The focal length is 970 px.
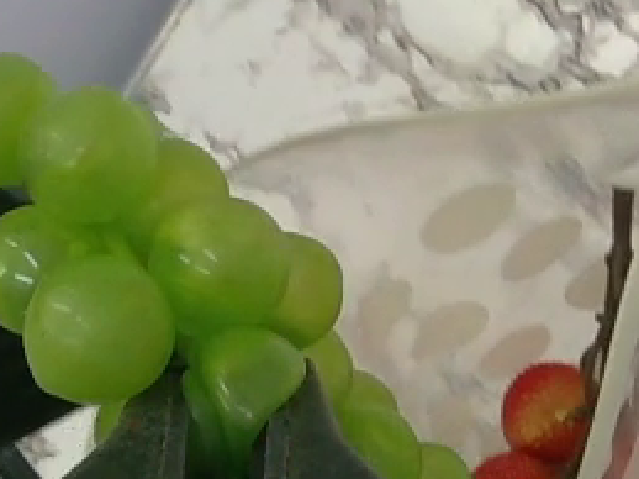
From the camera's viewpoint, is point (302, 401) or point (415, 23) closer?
point (302, 401)

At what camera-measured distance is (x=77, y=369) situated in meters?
0.120

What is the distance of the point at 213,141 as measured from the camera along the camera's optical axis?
1.924ft

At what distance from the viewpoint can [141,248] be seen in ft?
0.436

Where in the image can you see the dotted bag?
(526, 235)

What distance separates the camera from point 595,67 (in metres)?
0.455

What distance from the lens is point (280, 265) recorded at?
13.1 centimetres

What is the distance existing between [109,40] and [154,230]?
22.81 inches

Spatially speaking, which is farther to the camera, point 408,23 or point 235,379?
point 408,23

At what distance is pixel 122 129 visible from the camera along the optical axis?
0.129 metres

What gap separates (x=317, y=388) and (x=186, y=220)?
0.028 metres

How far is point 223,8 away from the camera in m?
0.621

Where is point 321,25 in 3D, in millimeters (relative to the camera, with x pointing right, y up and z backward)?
(1, 124, -566)

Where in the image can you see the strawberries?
[546, 406]

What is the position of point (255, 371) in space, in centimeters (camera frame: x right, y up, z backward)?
(-0.8, -1.7, -12.1)

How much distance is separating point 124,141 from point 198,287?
0.073ft

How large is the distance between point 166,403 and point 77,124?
39mm

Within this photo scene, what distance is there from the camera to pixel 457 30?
508 millimetres

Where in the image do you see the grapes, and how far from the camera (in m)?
[119,250], 0.132 m
